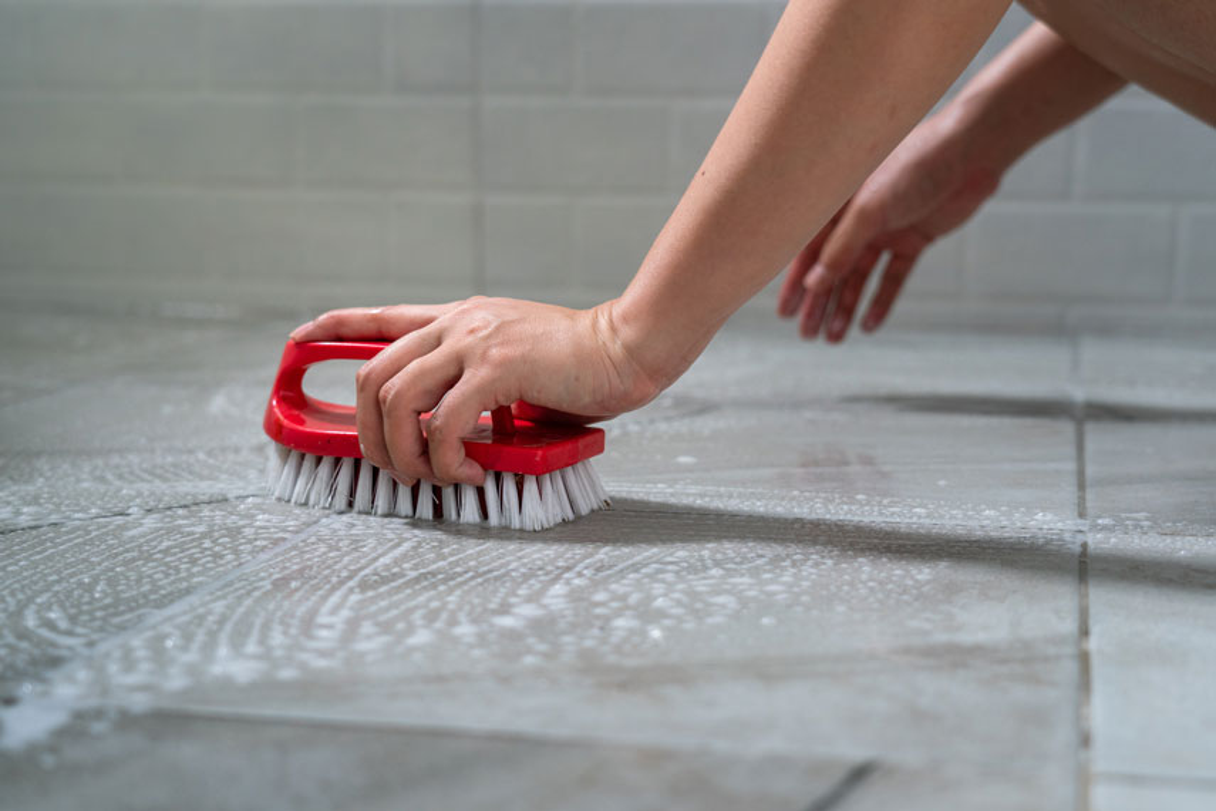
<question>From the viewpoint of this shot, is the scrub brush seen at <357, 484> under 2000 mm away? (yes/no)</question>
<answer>Yes.</answer>
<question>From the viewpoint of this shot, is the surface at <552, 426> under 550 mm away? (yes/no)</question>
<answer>No.</answer>
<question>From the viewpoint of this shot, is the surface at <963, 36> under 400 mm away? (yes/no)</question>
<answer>No.</answer>
